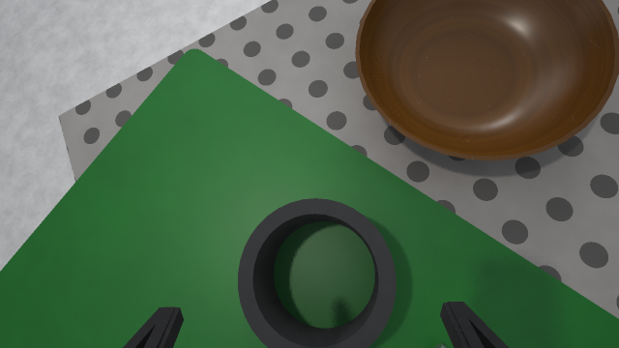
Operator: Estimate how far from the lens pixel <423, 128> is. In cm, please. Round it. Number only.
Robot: 23
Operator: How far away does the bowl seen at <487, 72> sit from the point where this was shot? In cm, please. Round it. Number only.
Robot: 25
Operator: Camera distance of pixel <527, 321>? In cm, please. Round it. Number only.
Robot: 21
